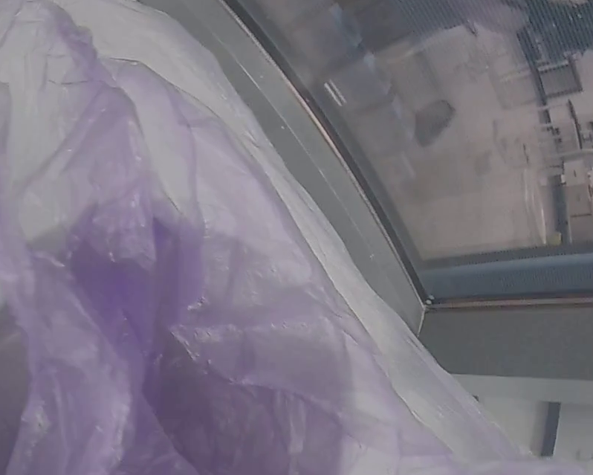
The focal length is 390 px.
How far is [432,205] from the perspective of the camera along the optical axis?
66.4 cm

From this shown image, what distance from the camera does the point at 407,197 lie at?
67.3cm

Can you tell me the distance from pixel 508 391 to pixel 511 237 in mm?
243

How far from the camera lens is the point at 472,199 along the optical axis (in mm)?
627

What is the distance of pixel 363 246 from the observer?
0.67 m

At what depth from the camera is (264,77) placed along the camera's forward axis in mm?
558

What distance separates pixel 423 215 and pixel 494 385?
0.30 metres

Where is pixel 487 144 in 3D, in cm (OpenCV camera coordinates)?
(27.4, -14.0, 56.4)

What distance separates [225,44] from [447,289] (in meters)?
0.56

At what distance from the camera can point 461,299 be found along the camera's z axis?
0.74m

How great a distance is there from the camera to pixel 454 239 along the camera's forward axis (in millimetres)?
687

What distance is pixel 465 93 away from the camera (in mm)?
532

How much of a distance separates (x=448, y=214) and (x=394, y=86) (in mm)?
223

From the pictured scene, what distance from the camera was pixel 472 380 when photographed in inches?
23.73

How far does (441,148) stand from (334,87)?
7.00 inches

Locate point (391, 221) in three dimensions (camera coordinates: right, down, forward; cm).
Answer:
(16.7, -3.2, 71.5)

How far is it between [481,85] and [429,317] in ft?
1.35

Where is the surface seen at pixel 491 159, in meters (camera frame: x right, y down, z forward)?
(0.285, -0.122, 0.575)
